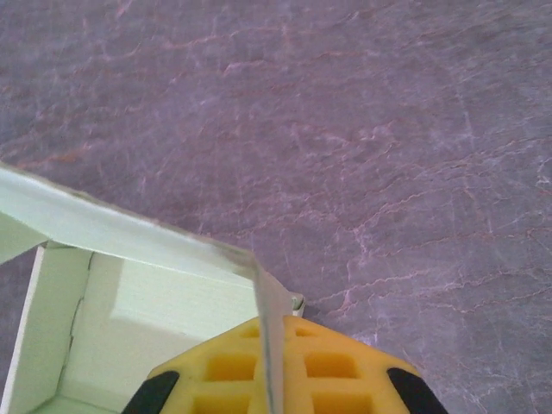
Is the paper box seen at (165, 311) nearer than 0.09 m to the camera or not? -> no
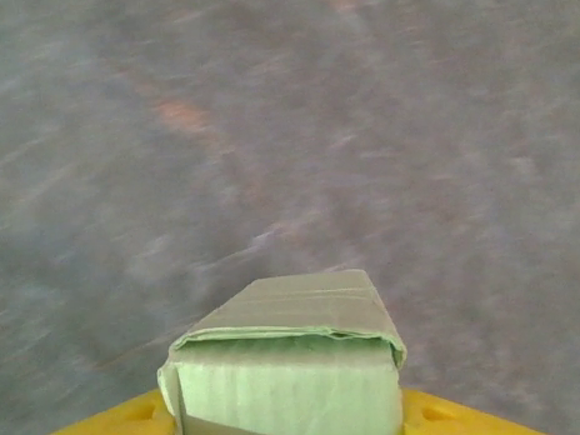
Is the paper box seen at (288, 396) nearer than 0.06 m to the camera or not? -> no
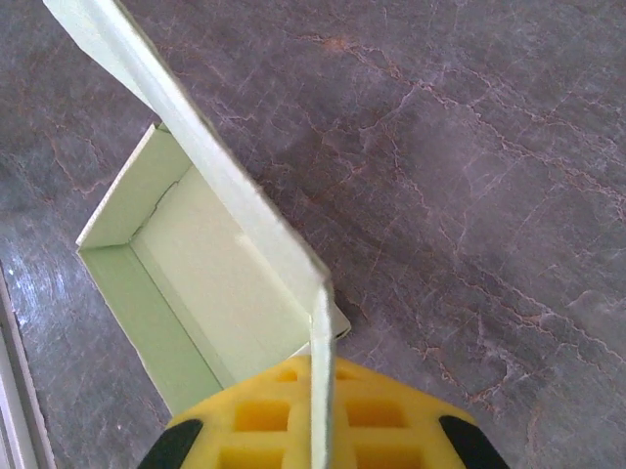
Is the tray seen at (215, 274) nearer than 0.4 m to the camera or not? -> yes
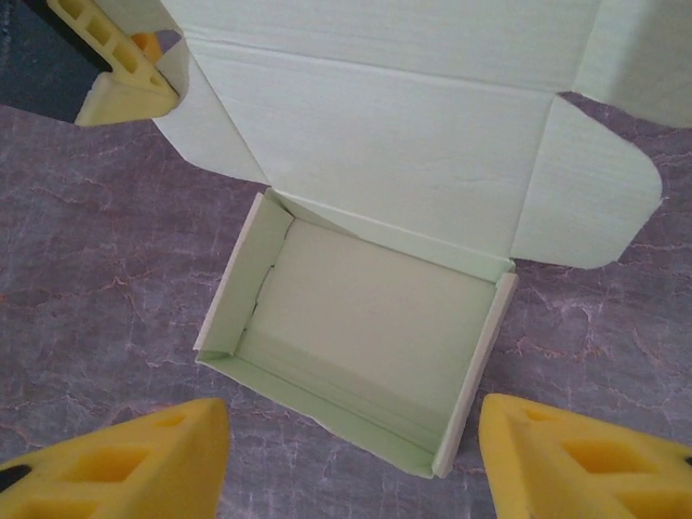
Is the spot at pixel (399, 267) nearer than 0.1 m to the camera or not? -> no
